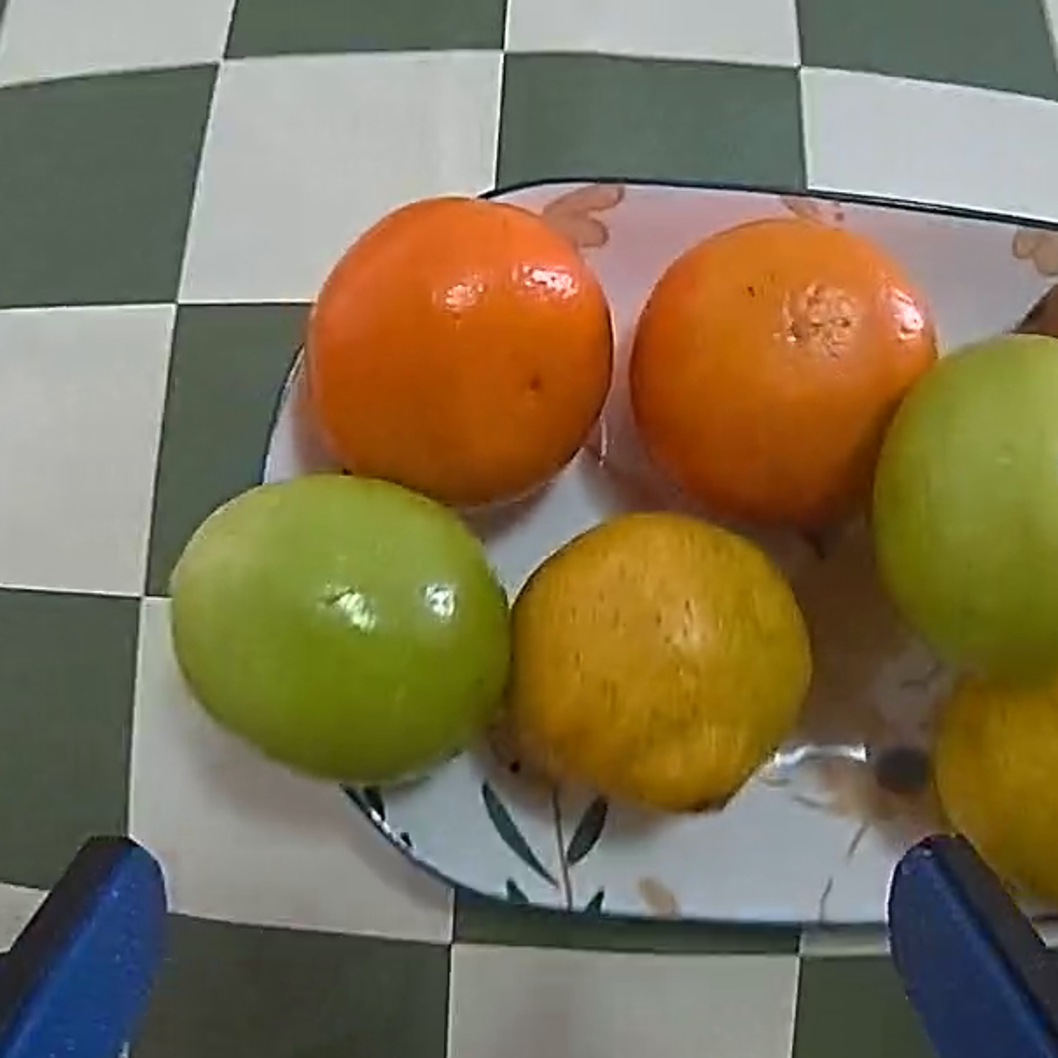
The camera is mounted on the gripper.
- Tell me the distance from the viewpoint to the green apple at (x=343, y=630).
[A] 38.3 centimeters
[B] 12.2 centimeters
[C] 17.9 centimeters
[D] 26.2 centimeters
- C
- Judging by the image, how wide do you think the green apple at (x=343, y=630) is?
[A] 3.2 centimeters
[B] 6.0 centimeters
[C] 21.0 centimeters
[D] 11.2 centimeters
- B
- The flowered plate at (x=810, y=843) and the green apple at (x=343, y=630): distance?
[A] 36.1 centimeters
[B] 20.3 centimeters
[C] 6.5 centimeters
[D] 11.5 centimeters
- D
